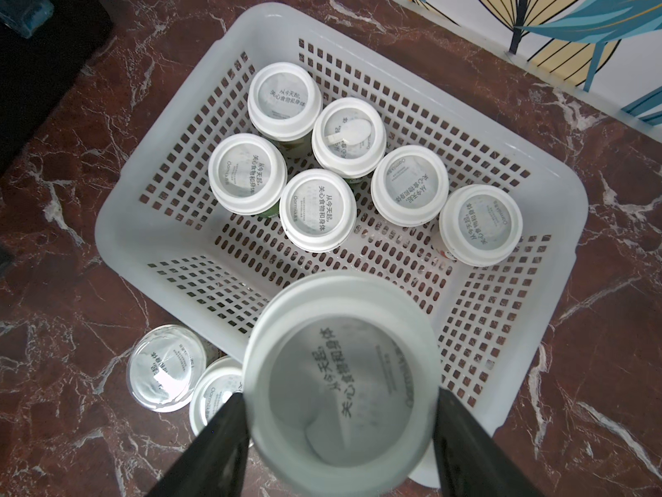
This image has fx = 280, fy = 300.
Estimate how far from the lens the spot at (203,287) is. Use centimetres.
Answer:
Close to 25.8cm.
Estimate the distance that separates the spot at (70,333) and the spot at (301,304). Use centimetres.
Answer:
About 37.9cm.
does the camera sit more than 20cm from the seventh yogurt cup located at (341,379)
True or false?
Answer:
false
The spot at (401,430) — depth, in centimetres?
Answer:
Somewhere near 9.0cm.
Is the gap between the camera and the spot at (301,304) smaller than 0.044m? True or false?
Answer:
false
